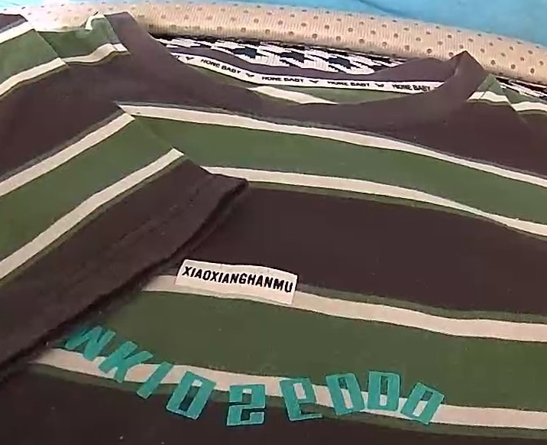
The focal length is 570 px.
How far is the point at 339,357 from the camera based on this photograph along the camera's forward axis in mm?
166

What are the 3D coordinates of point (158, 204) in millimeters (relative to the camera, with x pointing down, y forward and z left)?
(-7, 200, 40)

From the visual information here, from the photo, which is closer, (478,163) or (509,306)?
(509,306)

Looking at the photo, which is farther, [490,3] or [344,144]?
[490,3]

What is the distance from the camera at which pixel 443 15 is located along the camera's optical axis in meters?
0.331

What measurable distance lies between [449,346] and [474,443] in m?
0.033

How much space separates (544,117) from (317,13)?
13.8cm

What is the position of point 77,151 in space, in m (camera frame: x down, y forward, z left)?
(-0.030, 0.215, 0.076)

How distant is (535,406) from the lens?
0.157 m

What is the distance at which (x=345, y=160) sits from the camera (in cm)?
22.4

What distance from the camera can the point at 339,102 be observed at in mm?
255

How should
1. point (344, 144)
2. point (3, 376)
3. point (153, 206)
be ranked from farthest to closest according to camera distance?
point (344, 144)
point (153, 206)
point (3, 376)

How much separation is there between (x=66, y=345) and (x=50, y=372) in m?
0.010

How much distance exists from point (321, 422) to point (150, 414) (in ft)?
0.158

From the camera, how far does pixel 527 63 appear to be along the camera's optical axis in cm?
31.6

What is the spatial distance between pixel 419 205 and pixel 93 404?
13.4cm

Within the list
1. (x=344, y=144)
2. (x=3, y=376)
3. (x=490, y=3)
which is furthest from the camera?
(x=490, y=3)

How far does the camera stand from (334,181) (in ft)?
0.704

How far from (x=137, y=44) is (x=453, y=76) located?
157 mm

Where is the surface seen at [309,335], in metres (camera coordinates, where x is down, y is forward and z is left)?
(0.034, 0.170, -0.011)

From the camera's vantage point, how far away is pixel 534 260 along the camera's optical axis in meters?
0.196

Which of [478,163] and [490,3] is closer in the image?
[478,163]

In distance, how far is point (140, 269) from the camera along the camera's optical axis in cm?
17.8
